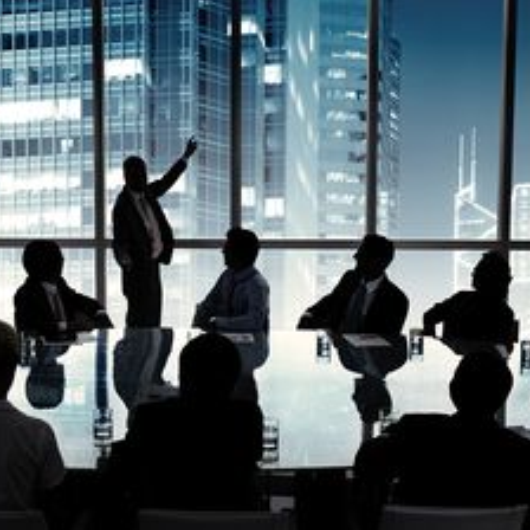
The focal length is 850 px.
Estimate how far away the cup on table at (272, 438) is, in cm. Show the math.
Edges: (272, 419), (270, 464)
Actual size ≈ 14.4 cm
Size in pixels = √((272 - 270)² + (464 - 419)²) = 45 px
Depth = focal length × actual size / size in pixels = 850 × 14.4 / 45 = 272.0 cm
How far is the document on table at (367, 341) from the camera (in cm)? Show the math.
Edges: (345, 341), (389, 341)
Actual size ≈ 24.3 cm
Size in pixels = 389 - 345 = 44 px
Depth = focal length × actual size / size in pixels = 850 × 24.3 / 44 = 469.4 cm
